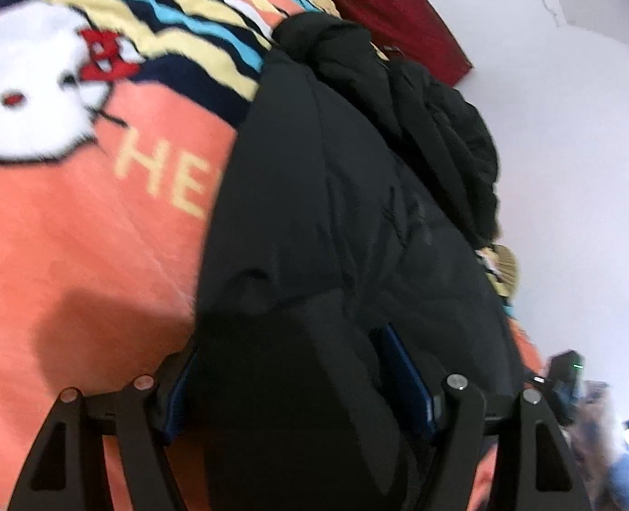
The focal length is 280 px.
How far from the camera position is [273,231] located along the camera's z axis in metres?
0.113

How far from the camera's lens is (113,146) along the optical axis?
9.0 cm

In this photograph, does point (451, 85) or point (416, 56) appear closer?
point (416, 56)

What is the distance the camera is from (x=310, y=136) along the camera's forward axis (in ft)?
0.486

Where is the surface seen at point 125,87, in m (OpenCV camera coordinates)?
(-0.099, -0.090, 0.104)

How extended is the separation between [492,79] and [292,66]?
1.945 m

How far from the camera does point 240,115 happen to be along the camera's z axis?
0.151 metres

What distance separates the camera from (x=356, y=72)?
23.5 cm

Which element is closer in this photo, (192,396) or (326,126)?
(192,396)

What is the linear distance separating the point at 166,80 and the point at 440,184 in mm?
268

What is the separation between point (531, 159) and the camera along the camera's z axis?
1030mm

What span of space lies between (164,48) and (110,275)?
15.7 centimetres

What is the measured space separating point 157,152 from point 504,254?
1.280 meters

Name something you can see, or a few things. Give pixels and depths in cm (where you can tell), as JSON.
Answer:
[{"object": "white wall", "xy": [579, 172]}, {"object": "black padded jacket", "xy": [351, 200], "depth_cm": 14.5}, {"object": "pink cartoon blanket", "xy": [53, 241]}]

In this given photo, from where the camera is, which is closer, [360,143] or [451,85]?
[360,143]

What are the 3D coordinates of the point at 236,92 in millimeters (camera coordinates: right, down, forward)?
(-50, -107, 157)

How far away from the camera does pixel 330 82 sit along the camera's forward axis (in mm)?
237

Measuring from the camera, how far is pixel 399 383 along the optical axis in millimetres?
87
